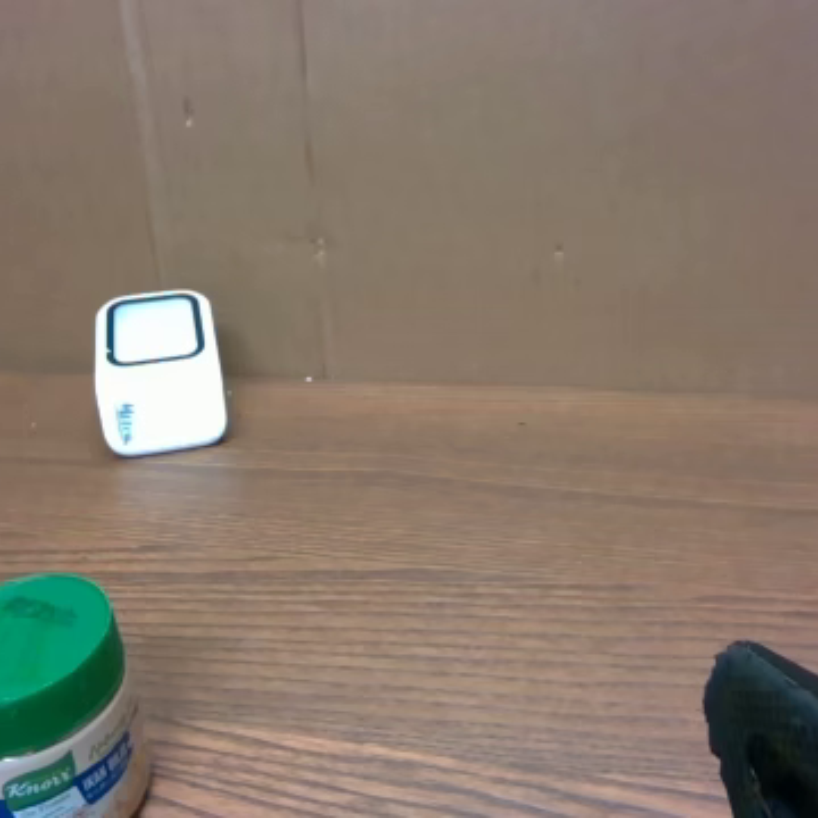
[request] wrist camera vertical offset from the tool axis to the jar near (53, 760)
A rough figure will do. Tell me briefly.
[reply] Estimate: 14 cm down.
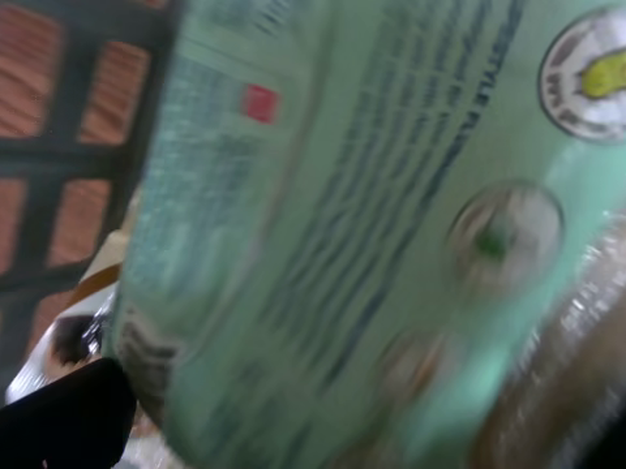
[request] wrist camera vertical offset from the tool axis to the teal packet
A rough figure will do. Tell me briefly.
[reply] Estimate: 6 cm up.
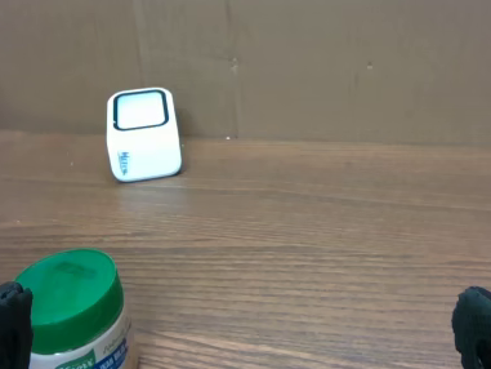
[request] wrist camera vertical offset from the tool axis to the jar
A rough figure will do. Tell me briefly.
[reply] Estimate: 13 cm down.
